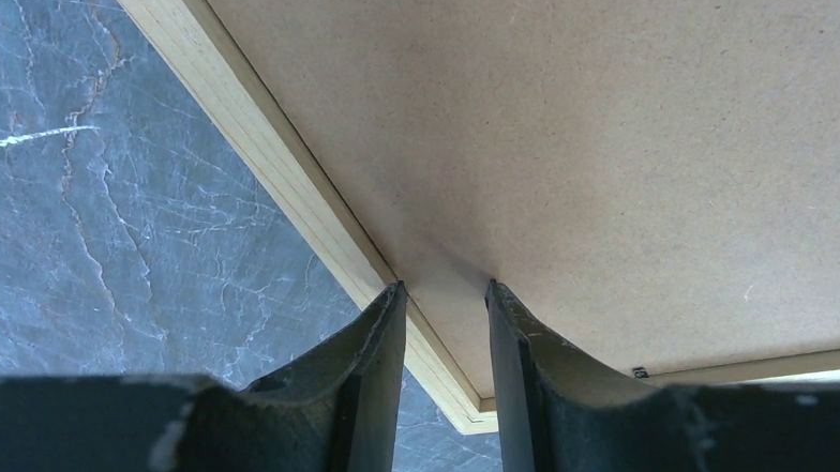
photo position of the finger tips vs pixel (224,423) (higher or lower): Higher.
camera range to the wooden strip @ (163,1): 0.105 meters.
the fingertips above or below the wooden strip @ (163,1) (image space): Below.
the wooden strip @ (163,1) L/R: Left.
